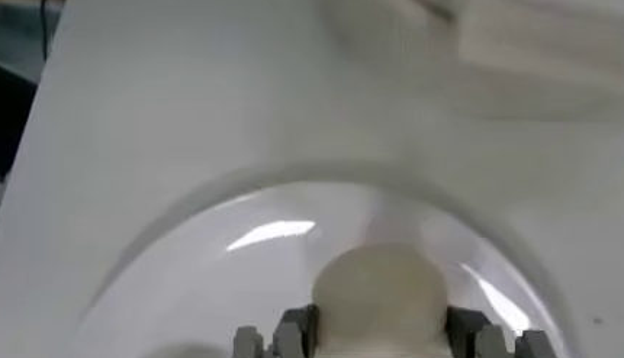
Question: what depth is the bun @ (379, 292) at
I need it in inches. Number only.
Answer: 8.7

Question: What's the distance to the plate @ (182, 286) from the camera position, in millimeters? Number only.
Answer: 298

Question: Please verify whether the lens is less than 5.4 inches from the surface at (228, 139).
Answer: No.

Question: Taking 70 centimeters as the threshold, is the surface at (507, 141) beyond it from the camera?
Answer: No.

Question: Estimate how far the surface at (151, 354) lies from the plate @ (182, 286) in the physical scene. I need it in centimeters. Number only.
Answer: 4.5

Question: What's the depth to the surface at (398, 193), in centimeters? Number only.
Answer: 29.3

